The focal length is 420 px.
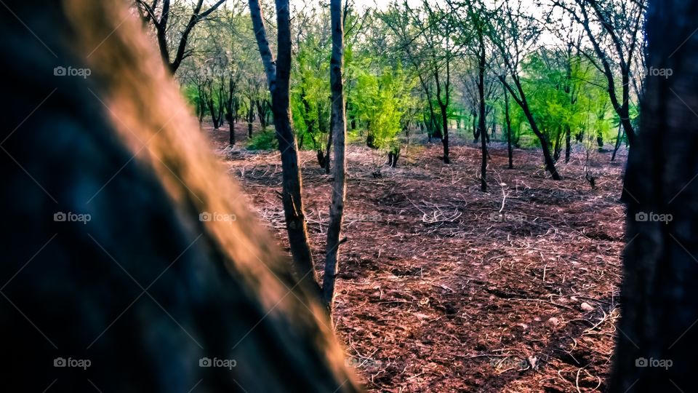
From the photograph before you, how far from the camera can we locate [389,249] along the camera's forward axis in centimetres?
802

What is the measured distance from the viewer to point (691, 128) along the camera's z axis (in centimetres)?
78

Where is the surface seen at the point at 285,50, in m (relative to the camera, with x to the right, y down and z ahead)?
(-0.59, -1.36, 3.95)

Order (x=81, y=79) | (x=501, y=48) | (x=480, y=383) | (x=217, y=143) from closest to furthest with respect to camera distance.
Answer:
(x=81, y=79) → (x=480, y=383) → (x=501, y=48) → (x=217, y=143)

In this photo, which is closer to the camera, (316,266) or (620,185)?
(316,266)

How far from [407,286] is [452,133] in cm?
4472

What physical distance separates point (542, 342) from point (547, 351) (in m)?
0.19

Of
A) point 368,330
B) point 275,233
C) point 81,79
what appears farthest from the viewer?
point 275,233

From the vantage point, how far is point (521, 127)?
36094 mm

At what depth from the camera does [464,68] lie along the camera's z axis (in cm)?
3712

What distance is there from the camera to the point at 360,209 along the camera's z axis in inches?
434

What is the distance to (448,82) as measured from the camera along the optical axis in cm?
2352

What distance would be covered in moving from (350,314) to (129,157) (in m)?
5.52

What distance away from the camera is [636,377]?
92 centimetres

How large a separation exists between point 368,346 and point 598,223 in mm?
7338

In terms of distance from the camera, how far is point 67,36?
0.88 feet

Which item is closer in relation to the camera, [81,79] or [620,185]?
[81,79]

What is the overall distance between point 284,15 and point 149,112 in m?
3.98

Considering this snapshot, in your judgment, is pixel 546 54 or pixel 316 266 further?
pixel 546 54

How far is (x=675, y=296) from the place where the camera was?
2.69 ft

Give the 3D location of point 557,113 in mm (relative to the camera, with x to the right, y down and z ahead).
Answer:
(10473, -4149, 21266)

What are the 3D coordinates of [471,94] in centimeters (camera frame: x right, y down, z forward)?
(1037, -865, 3581)

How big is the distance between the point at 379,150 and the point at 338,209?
44.9ft
